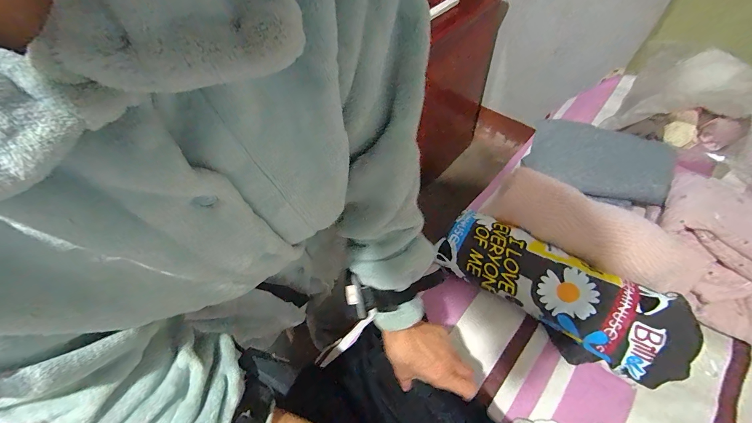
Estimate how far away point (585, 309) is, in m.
0.48
